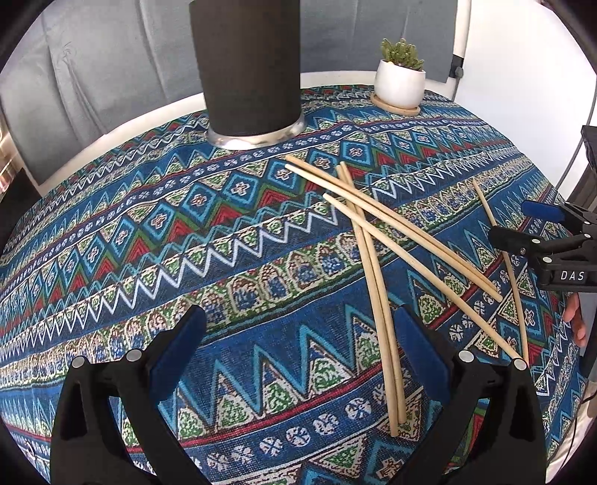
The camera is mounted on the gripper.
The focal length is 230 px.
Question: Which is further into the scene, the surface at (308,155) or the surface at (183,84)? Answer in a sentence.
Answer: When the surface at (308,155) and the surface at (183,84) are compared by camera distance, the farther is the surface at (183,84).

Question: which one closer to camera, the surface at (143,115) or the surface at (400,149)? Answer in a sentence.
Answer: Comparing how far the surface at (143,115) and the surface at (400,149) are from the camera, the nearer is the surface at (400,149).

Question: What distance is the surface at (296,260) from the camera at? Measure in millimeters. Answer in a sentence.
Answer: The range from the camera to the surface at (296,260) is 135 millimetres.

Question: The surface at (308,155) to the surface at (296,260), how far? Measure in millimeters. Answer in a sentence.
Answer: Going straight from the surface at (308,155) to the surface at (296,260) covers 112 millimetres.

Question: depth from camera for the surface at (238,365)
Measure in millimeters. Answer in a sentence.
Answer: The range from the camera to the surface at (238,365) is 101 millimetres.

Question: Report the depth value at the surface at (477,288). Measure in millimeters. Answer in a sentence.
Answer: The distance from the camera to the surface at (477,288) is 120 millimetres.

Question: Kindly provide the distance between the surface at (477,288) and the surface at (238,365). Measure in millimeters. Answer in a sentence.
Answer: The estimated distance from the surface at (238,365) to the surface at (477,288) is 157 millimetres.

Question: Work out how far the surface at (183,84) is from the surface at (143,115). Measure in millimeters. Answer in a sentence.
Answer: The actual distance between the surface at (183,84) and the surface at (143,115) is close to 95 millimetres.

